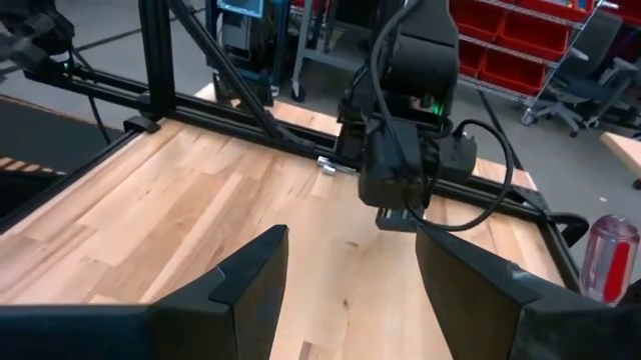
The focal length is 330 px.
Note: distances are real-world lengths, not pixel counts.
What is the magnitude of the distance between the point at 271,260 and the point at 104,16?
153.23 inches

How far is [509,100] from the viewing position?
3613mm

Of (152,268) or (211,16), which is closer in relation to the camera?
(152,268)

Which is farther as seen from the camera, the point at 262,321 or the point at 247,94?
the point at 247,94

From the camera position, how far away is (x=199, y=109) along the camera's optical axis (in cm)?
63.6

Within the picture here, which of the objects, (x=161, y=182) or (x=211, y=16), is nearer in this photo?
(x=161, y=182)

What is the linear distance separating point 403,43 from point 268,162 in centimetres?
33.6

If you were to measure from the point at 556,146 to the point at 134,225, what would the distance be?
348.0 cm

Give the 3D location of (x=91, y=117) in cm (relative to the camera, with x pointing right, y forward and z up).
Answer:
(-129.8, 180.5, 35.9)

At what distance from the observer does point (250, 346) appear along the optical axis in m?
0.068

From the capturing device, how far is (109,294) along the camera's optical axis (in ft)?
1.108

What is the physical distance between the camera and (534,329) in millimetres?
56

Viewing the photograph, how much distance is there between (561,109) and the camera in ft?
10.606

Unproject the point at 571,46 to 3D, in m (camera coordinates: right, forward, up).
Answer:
(2.276, 2.925, 1.233)

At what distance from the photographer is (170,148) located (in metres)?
0.544

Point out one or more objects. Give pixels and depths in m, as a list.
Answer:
- red screwdriver handle (611,254): 0.233 m

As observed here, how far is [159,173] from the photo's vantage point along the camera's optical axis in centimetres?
49.2

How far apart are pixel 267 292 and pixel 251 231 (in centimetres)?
37.5
